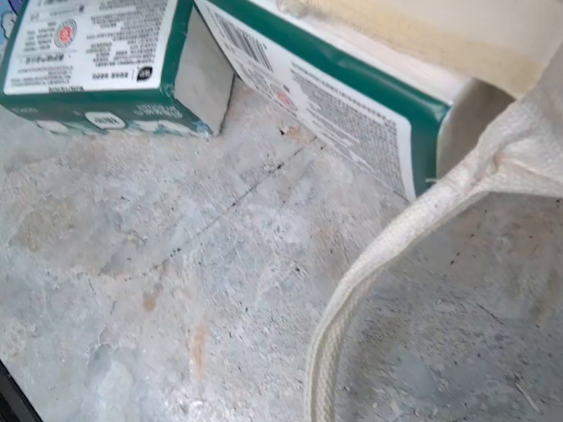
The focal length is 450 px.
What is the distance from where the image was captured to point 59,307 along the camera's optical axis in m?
0.279

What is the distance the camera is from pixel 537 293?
20.1cm

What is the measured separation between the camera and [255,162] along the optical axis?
264 millimetres

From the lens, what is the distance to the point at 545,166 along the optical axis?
147 millimetres

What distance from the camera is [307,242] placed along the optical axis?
0.786ft

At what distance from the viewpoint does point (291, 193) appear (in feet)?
0.823

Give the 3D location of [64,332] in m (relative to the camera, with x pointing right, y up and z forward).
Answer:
(-0.139, -0.073, 0.272)

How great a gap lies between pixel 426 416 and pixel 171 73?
19.5 cm

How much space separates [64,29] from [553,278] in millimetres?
283

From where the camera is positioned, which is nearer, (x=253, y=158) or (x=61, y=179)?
(x=253, y=158)

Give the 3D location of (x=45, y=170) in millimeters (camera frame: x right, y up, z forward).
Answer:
(-176, 28, 320)

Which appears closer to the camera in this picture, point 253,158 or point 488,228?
point 488,228

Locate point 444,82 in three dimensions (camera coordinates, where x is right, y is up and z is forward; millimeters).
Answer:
(49, 37, 148)

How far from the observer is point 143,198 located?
283 mm

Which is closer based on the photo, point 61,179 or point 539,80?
point 539,80

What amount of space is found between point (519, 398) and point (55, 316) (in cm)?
25.8

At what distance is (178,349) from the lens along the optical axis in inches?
9.60

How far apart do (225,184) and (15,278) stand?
168mm

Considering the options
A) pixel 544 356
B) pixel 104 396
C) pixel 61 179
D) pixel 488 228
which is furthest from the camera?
pixel 61 179

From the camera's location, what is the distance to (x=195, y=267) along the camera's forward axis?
0.840ft

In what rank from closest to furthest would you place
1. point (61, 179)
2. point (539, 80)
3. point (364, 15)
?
point (539, 80), point (364, 15), point (61, 179)

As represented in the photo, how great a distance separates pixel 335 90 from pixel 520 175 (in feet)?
0.236

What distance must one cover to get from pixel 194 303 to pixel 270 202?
0.068 m
